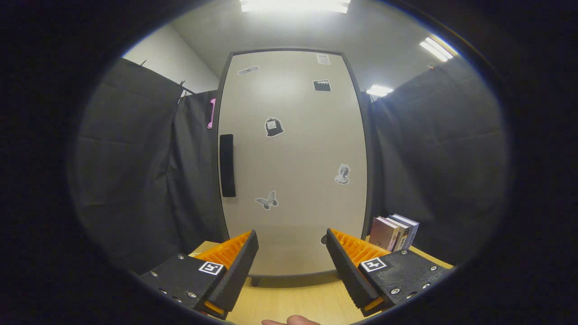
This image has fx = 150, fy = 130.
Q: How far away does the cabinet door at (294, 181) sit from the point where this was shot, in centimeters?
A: about 31.5 cm
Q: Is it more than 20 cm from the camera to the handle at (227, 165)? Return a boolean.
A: true
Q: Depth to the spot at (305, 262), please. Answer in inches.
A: about 13.2 in
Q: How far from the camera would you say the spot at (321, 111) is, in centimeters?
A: about 31.3 cm
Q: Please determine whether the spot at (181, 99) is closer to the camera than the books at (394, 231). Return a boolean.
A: false
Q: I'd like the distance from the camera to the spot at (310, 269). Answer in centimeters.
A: about 34.1 cm
